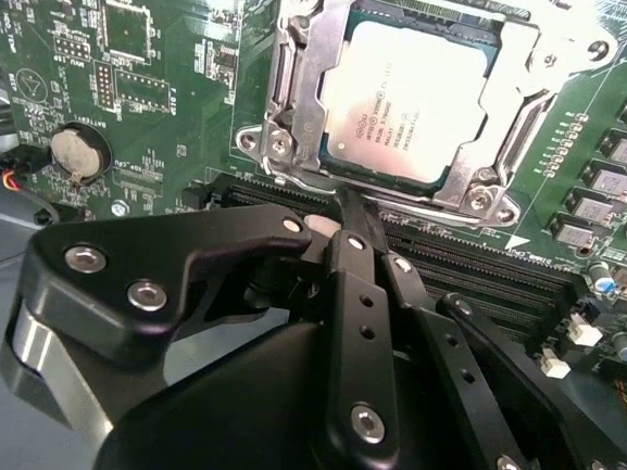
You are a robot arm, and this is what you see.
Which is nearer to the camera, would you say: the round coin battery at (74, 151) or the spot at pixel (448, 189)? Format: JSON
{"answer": "spot at pixel (448, 189)"}
